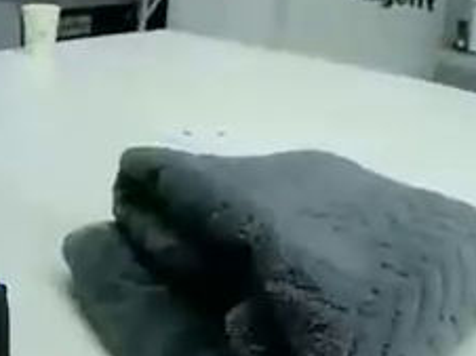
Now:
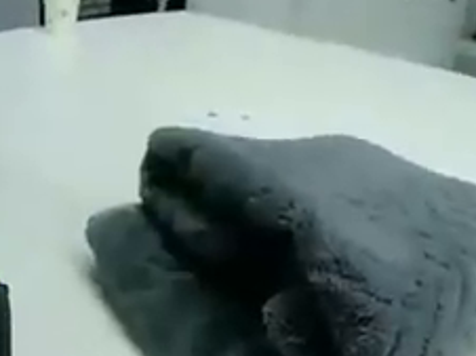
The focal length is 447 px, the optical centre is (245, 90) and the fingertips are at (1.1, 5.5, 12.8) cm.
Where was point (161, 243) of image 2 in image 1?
[133, 258]
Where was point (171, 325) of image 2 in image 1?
[144, 335]
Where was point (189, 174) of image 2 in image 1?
[157, 192]
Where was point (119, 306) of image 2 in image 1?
[94, 319]
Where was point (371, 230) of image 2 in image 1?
[334, 241]
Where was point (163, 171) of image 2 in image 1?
[134, 190]
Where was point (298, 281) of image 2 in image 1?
[257, 291]
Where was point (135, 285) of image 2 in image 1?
[110, 298]
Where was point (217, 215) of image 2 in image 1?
[184, 231]
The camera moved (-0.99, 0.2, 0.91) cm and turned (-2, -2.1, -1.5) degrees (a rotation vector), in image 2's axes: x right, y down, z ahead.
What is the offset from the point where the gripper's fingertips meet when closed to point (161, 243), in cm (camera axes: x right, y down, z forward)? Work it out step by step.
In image 1: (133, 258)
Lens distortion: too large to triangulate
Depth ≈ 20.2 cm
Right of the camera ≈ -4.1 cm
Down from the camera ≈ 7.3 cm
Offset = (right, down, depth) - fingertips = (-4.1, 7.3, 20.2) - (1.1, 5.5, 12.8) = (-5.2, 1.8, 7.4) cm
Between the fingers? no
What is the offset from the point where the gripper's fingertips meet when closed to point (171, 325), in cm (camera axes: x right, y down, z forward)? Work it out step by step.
In image 1: (144, 335)
Lens distortion: too large to triangulate
Depth ≈ 16.8 cm
Right of the camera ≈ -3.1 cm
Down from the camera ≈ 9.9 cm
Offset = (right, down, depth) - fingertips = (-3.1, 9.9, 16.8) - (1.1, 5.5, 12.8) = (-4.2, 4.4, 4.0) cm
Between the fingers? no
